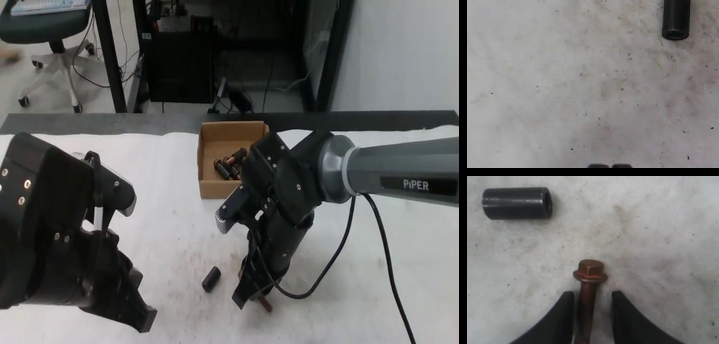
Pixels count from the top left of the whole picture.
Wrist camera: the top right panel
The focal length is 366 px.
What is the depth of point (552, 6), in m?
0.258
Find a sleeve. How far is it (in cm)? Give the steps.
Location: (677, 13)
Endpoints: (663, 11), (690, 12)
Size in pixels = sqrt((690 - 663)^2 + (12 - 11)^2) = 27 px
Physical size: about 1.7 cm
Depth = focal length * physical size / size in pixels = 366 * 1.7 / 27 = 23.0 cm
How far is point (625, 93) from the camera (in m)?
0.245
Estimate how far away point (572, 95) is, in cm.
24.4
